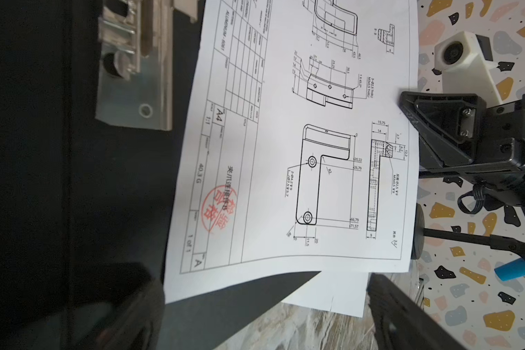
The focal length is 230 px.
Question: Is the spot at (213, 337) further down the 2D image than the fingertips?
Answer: Yes.

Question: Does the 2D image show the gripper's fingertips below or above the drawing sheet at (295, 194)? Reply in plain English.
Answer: The gripper's fingertips appear below the drawing sheet at (295, 194) in the 2D image.

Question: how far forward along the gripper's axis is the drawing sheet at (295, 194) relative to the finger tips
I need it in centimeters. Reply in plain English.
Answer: 7.6 cm from the fingertips.

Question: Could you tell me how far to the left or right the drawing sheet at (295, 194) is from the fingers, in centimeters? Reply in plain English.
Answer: 2.2 cm right, roughly.

